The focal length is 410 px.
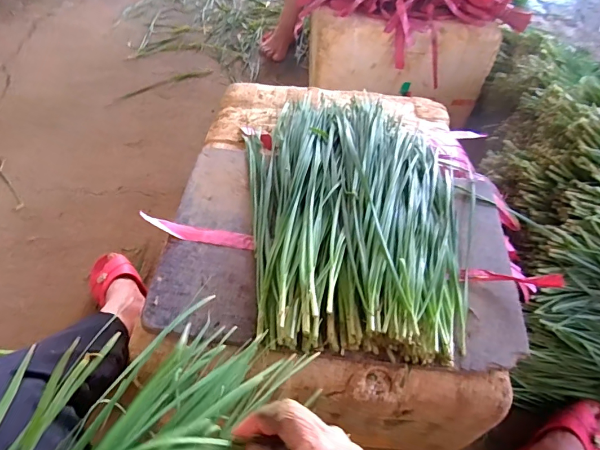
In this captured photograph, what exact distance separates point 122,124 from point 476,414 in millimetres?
1086

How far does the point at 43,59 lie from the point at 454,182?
1.357 metres

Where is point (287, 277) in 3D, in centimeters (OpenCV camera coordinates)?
(-1.3, 5.6, 43.8)

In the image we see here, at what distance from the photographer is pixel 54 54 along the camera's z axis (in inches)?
52.40

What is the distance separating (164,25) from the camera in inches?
57.86

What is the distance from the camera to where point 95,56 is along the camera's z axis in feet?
4.356

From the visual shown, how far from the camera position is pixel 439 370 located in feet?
1.438

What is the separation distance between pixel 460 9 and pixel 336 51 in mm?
303

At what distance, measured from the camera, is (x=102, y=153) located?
1070 millimetres

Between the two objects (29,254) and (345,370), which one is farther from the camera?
(29,254)

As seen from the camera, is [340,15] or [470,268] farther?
[340,15]

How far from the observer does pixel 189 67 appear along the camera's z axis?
4.348 ft

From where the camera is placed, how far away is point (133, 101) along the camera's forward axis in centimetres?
120.5

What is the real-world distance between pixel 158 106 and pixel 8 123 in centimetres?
40.3

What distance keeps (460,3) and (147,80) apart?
2.962 feet

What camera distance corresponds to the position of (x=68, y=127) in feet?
3.692

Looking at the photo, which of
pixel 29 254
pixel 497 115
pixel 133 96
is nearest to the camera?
pixel 29 254

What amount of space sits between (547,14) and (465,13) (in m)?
0.893

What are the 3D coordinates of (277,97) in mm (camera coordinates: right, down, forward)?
(-41, -237, 760)

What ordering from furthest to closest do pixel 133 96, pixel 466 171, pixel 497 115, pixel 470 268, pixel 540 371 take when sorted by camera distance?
pixel 133 96 → pixel 497 115 → pixel 540 371 → pixel 466 171 → pixel 470 268

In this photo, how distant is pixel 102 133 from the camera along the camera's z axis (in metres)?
1.118

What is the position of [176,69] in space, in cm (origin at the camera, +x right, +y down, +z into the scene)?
(-39.8, -50.3, 131.9)

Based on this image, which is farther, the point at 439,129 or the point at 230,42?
the point at 230,42
